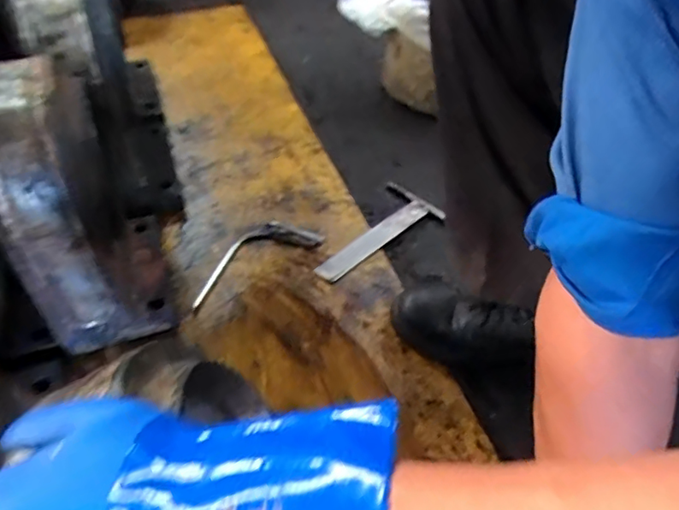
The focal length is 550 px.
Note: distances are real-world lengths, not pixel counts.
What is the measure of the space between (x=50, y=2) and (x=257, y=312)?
1.621 feet

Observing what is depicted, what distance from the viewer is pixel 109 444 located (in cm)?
24.3

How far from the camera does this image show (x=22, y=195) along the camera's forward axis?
49.4 centimetres

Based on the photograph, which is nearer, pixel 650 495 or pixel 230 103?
pixel 650 495

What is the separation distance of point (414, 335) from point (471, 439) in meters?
0.138

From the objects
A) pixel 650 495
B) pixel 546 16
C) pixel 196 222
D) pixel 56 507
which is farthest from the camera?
pixel 196 222

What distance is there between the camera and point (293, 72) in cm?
132.2

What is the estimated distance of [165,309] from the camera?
2.358ft

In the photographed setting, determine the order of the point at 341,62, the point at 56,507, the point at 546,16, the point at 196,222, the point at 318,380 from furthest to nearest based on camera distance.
the point at 341,62 > the point at 196,222 > the point at 318,380 > the point at 546,16 > the point at 56,507

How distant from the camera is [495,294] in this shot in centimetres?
63.3

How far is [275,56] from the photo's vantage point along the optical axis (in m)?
1.349

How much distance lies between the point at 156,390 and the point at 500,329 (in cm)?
45.3

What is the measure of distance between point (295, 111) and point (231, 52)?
31.6 cm

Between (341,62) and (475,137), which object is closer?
(475,137)

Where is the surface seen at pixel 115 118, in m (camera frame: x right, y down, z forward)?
(-0.306, -0.186, 0.746)

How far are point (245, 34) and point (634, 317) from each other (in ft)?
4.423

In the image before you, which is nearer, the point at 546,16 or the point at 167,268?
the point at 546,16

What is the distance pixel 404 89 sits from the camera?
1.122 m

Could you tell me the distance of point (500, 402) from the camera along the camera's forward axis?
689 millimetres

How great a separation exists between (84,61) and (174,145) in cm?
32.9

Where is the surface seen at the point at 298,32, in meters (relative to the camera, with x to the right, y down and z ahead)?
(-0.109, -0.594, 1.462)

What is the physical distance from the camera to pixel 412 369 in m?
0.693

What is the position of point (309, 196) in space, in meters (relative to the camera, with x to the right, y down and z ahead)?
(-0.052, -0.100, 0.930)
